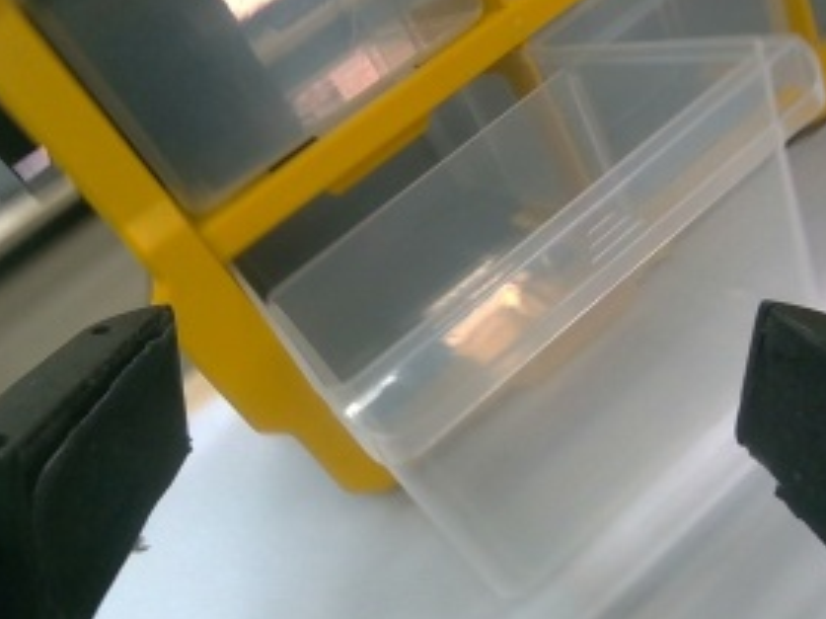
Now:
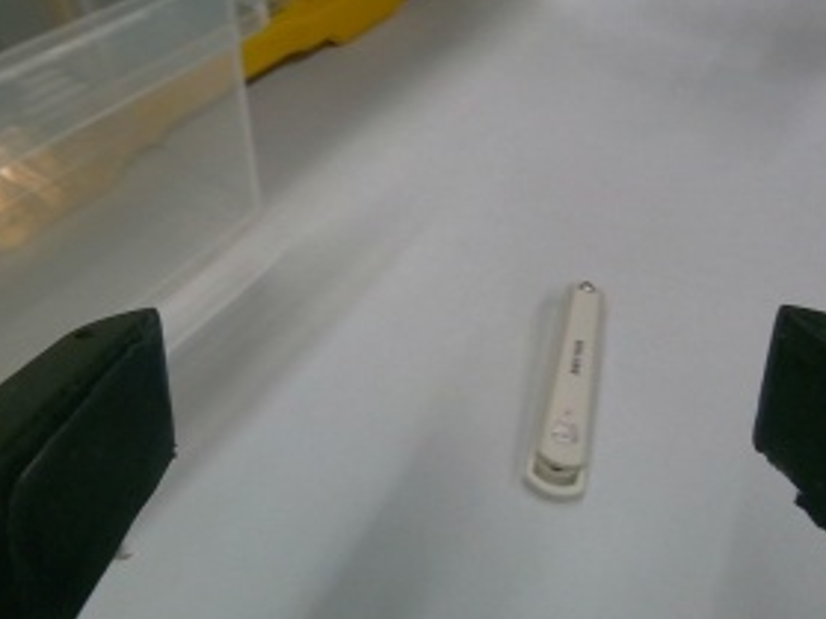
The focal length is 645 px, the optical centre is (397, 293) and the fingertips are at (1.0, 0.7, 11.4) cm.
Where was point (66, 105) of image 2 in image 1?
[627, 245]
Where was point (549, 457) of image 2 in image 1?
out of view
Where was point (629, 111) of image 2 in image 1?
out of view
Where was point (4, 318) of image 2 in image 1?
[552, 455]
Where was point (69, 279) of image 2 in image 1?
[606, 413]
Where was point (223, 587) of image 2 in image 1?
out of view
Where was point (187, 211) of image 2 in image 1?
[720, 327]
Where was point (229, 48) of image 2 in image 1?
[782, 143]
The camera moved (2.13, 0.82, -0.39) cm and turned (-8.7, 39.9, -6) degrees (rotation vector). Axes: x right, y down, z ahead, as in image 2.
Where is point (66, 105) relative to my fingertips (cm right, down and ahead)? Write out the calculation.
Match in image 1: (627, 245)
Lens distortion: small
Without the rotation = (627, 245) rotated by (8.7, -39.9, 6) degrees = (168, 141)
Shift in x = 168 - 66 = 102 px
Pixels from centre = 168 - 397 = -229 px
Depth = (focal length * move right - pixels from centre * move ahead) / shift = (645 * 2.13 - (-229) * (-0.39)) / 102 = (1373.85 - 89.31) / 102 = 1284.54 / 102 = 12.6 cm
Right of the camera = (x - centre x) * depth / focal length = (66 - 397) * 12.6 / 645 = -6.5 cm
Down from the camera = (y - centre y) * depth / focal length = (105 - 293) * 12.6 / 645 = -3.7 cm
Offset = (right, down, depth) - fingertips = (-6.5, -3.7, 12.6) - (1.0, 0.7, 11.4) = (-7.5, -4.4, 1.2) cm
Between the fingers? no
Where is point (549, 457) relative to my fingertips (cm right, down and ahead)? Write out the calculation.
Match in image 1: out of view, so can't triangulate
Estimated depth ≈ 17.2 cm
Right of the camera = (x - centre x) * depth / focal length = (549 - 397) * 17.2 / 645 = 4.1 cm
Down from the camera = (y - centre y) * depth / focal length = (457 - 293) * 17.2 / 645 = 4.4 cm
Offset = (right, down, depth) - fingertips = (4.1, 4.4, 17.2) - (1.0, 0.7, 11.4) = (3.1, 3.7, 5.8) cm
Between the fingers? no
